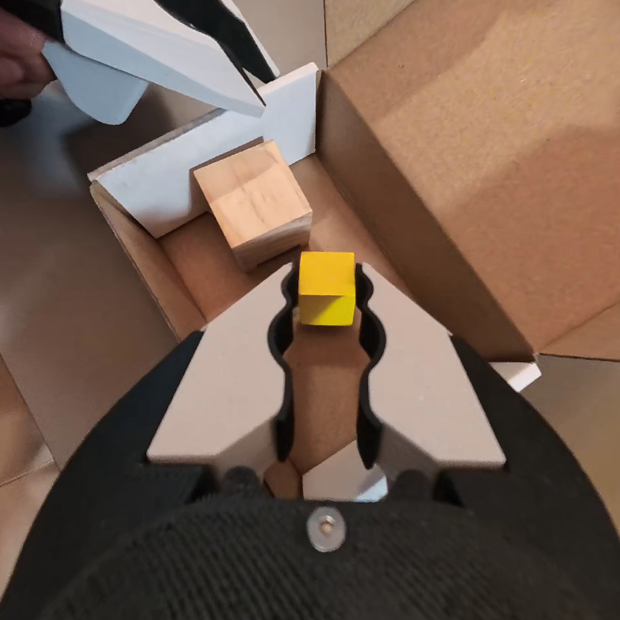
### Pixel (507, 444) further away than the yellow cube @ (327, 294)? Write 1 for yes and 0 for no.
0

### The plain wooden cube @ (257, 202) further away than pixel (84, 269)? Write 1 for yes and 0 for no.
0

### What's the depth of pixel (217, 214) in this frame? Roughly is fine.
6 inches.

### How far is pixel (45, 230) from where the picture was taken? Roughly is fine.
7 inches.

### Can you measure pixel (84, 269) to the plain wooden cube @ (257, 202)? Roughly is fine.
4 inches.

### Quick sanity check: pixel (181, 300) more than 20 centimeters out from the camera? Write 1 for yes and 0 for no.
0

